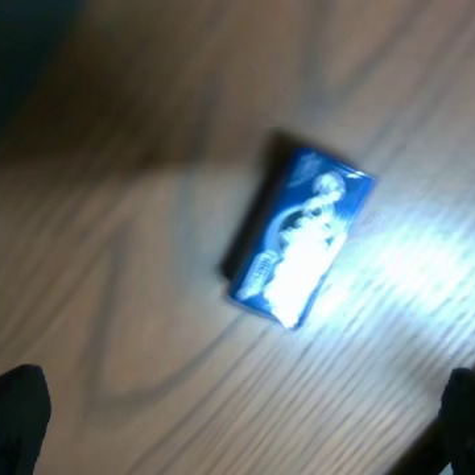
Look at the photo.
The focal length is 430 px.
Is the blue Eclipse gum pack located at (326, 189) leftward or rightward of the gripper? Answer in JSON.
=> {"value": "right"}
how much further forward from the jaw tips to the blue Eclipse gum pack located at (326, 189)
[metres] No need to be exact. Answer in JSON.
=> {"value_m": 0.10}
